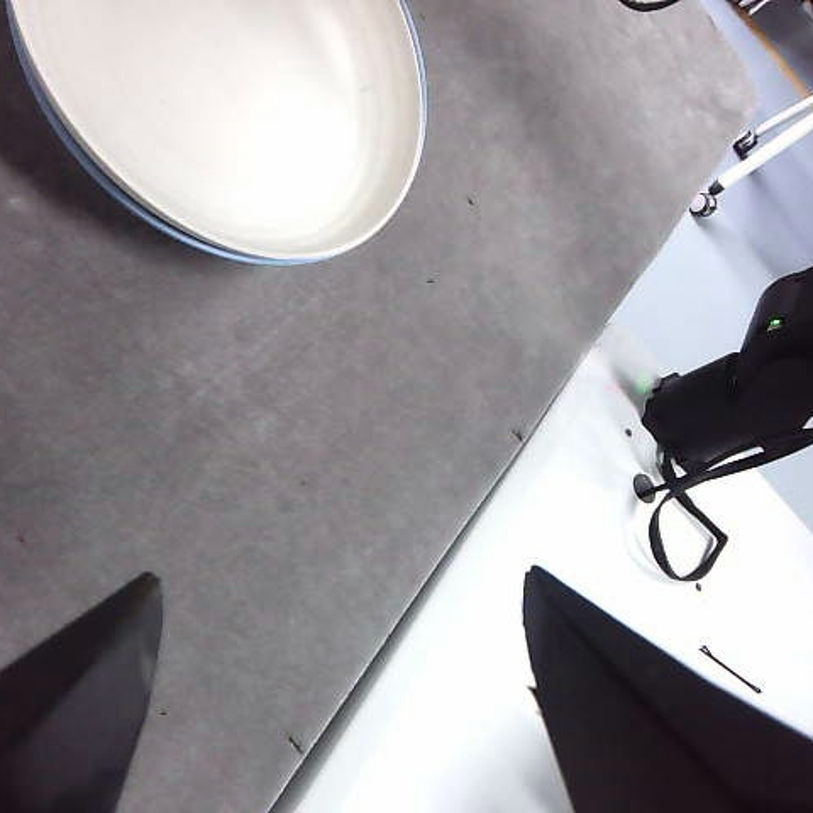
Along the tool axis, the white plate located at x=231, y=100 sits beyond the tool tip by 13 in.
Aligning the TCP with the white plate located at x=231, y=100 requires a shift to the left.
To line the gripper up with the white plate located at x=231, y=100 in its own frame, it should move 2 in to the left and 3 in up.
